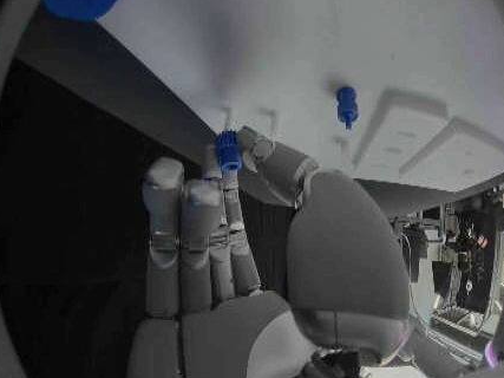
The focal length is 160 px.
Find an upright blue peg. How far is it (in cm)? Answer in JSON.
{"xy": [346, 103], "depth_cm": 8.4}
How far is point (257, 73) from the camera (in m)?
0.091
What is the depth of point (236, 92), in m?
0.110
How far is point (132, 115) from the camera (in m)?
0.148
